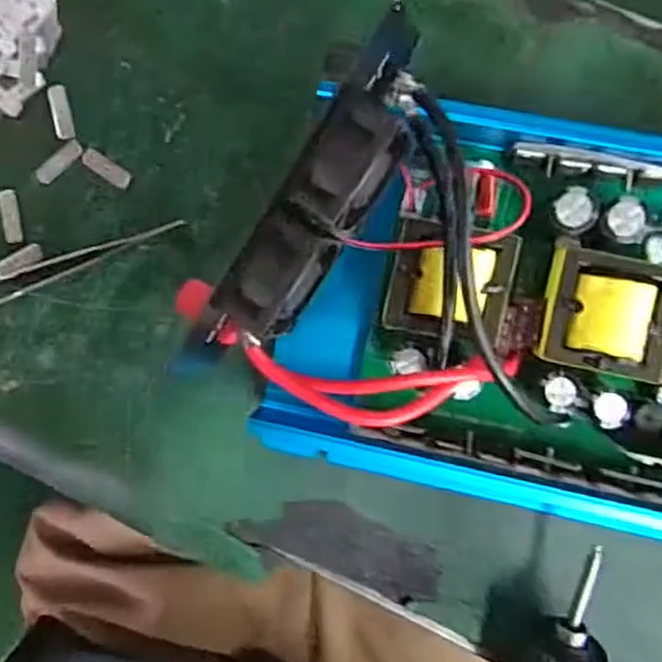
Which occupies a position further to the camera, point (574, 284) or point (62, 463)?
point (62, 463)

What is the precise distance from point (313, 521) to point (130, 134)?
20.1cm

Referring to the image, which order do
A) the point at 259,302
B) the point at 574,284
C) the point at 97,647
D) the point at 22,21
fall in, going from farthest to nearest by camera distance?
the point at 97,647 > the point at 22,21 > the point at 574,284 > the point at 259,302

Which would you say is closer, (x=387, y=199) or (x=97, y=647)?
(x=387, y=199)

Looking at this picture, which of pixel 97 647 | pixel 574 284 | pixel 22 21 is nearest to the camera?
pixel 574 284

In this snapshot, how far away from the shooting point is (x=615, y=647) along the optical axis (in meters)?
0.327

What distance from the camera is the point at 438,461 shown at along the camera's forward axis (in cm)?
28.5

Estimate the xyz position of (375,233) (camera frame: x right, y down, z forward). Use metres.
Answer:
(0.017, -0.042, 0.301)

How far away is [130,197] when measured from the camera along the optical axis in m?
0.321

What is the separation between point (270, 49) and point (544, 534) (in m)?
0.248

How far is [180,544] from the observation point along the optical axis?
1.095 feet

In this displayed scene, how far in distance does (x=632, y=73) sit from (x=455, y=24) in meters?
0.077

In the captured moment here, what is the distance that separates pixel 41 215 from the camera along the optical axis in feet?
1.056

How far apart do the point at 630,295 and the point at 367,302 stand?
0.101 m

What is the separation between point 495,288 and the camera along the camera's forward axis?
27.4 cm

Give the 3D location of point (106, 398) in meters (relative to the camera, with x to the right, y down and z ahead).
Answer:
(-0.109, 0.032, 0.324)

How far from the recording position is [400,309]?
27.8cm

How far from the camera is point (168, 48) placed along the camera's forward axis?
12.39 inches

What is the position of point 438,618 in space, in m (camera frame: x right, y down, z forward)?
(0.046, 0.130, 0.326)

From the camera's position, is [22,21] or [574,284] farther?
[22,21]

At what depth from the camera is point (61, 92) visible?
0.318 m

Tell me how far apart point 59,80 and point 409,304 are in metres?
0.198

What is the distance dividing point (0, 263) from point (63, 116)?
0.252 feet
